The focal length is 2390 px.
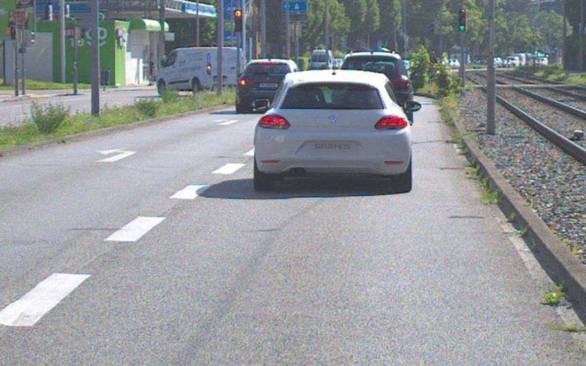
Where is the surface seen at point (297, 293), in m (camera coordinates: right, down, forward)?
(0.03, 0.70, 15.33)

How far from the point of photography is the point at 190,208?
77.6 feet

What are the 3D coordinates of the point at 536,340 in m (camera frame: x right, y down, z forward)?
(1.32, 0.85, 12.93)

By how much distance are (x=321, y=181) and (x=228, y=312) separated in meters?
11.6

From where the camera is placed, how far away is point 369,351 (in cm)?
1249

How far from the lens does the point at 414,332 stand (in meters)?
13.4

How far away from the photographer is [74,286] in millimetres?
15650

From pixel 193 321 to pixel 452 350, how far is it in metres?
2.00

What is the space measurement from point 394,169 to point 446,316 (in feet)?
38.2

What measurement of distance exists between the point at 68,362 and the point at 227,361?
2.58ft

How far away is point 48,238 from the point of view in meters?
19.5

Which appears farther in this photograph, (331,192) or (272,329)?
(331,192)

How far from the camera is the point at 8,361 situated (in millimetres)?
11921

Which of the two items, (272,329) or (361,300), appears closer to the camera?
(272,329)

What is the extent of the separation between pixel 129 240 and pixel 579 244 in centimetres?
376

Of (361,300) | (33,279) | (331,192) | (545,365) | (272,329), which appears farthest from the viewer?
(331,192)

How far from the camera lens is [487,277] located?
54.6ft

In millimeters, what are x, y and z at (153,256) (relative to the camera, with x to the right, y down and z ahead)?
(-1056, 553, 18179)

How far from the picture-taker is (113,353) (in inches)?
489

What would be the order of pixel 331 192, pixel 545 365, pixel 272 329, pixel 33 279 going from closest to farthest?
1. pixel 545 365
2. pixel 272 329
3. pixel 33 279
4. pixel 331 192

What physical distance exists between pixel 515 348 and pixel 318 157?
43.0 ft

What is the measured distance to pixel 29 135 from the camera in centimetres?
3844
